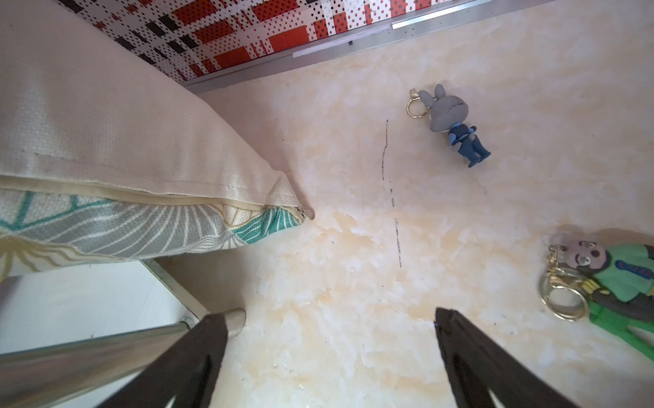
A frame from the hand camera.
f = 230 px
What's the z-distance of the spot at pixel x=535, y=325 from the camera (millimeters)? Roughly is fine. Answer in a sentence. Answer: The camera's distance to the spot at pixel x=535, y=325 comes out to 170 millimeters.
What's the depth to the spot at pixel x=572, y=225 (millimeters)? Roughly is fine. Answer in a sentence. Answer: The estimated depth of the spot at pixel x=572, y=225 from the camera is 177 millimeters.
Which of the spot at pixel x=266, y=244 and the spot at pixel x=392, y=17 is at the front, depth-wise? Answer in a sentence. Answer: Between the spot at pixel x=266, y=244 and the spot at pixel x=392, y=17, the lens is nearest to the spot at pixel x=266, y=244.
